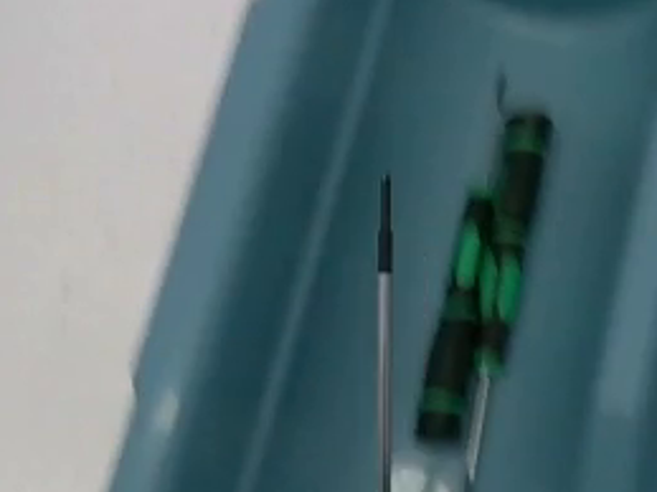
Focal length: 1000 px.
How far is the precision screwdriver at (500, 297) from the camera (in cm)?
36.8
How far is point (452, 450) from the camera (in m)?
0.35
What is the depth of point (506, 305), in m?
0.36
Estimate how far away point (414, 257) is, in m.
0.38
